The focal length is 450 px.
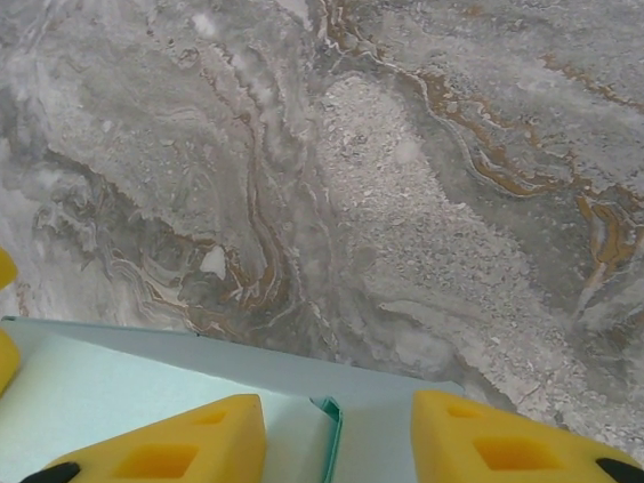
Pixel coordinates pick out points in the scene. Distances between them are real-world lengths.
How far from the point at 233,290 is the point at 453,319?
0.124m

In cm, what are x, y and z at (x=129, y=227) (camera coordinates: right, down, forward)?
(-13.5, -1.0, 31.4)

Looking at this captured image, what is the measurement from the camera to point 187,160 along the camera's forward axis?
0.975 ft

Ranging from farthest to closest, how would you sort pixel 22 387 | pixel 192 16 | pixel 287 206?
pixel 192 16 → pixel 287 206 → pixel 22 387

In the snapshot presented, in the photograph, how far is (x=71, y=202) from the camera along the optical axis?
36.3cm

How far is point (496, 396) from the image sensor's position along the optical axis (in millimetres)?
169

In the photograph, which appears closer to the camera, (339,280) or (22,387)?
(22,387)

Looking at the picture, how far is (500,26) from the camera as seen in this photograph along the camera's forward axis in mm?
202

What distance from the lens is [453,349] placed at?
0.181 m

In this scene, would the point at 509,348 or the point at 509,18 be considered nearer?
the point at 509,348

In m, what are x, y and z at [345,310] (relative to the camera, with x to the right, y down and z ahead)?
(0.011, 0.032, 0.211)

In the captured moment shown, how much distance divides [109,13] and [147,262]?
25.4cm

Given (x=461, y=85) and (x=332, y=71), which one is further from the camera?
(x=332, y=71)

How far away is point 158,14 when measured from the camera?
358mm

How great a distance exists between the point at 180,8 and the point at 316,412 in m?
0.345

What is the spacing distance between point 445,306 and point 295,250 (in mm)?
85

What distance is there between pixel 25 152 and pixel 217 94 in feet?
0.814

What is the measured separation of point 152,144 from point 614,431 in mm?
312

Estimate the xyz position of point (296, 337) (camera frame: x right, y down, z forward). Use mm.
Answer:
(-13, 48, 222)

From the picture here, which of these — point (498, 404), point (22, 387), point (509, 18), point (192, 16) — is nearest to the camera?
point (22, 387)

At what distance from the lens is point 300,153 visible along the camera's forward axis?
24.8 cm

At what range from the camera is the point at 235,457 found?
0.073 m

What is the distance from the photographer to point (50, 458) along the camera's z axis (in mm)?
119
